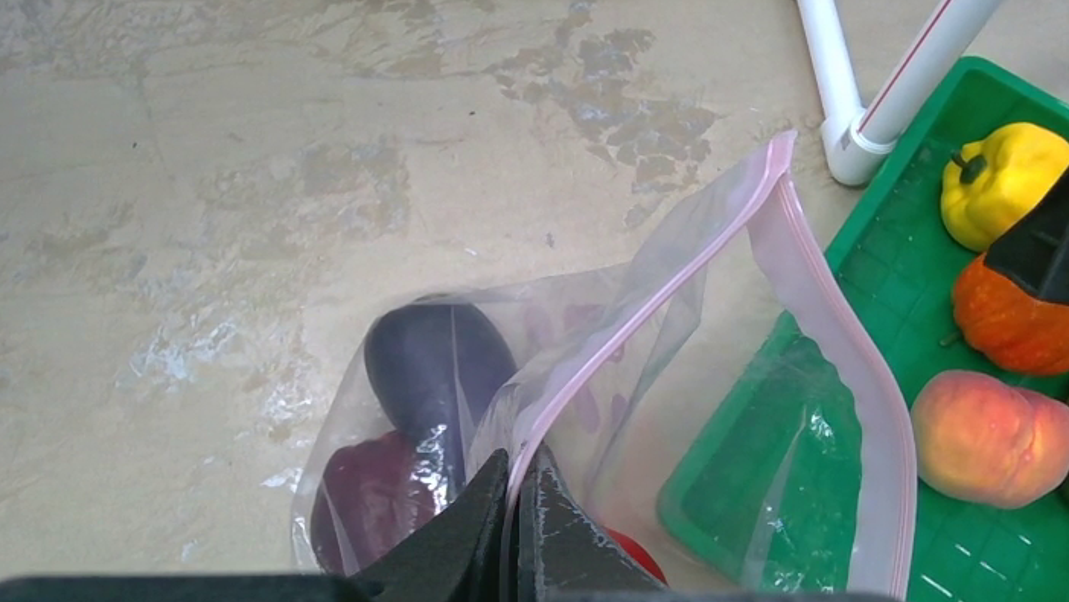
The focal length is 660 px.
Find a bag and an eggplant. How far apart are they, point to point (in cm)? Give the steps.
Bag: pixel (756, 517), depth ≈ 37.6 cm
Eggplant: pixel (437, 355), depth ≈ 33.0 cm
Difference in the image plane ≈ 19.8 cm
Depth difference = 37.6 - 33.0 = 4.6 cm
Distance = √(difference in the image plane² + depth difference²) = √(19.8² + 4.6²) = 20.3 cm
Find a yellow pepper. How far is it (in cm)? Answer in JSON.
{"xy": [1002, 172], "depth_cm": 38.9}
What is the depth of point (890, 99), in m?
0.39
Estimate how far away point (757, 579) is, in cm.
36.3
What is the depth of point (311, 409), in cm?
40.1
